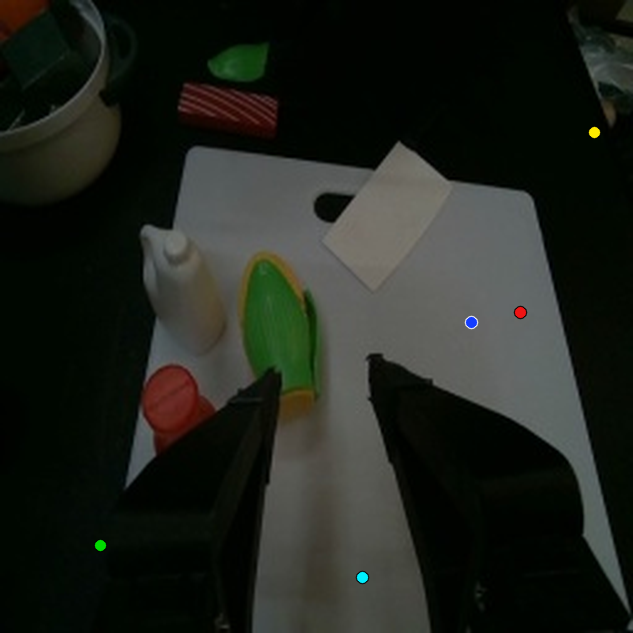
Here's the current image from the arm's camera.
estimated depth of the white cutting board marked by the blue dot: 0.256 m.
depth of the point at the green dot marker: 0.192 m.
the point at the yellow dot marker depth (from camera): 0.333 m.
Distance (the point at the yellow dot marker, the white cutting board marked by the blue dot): 0.202 m.
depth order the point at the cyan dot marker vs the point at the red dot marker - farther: The point at the red dot marker.
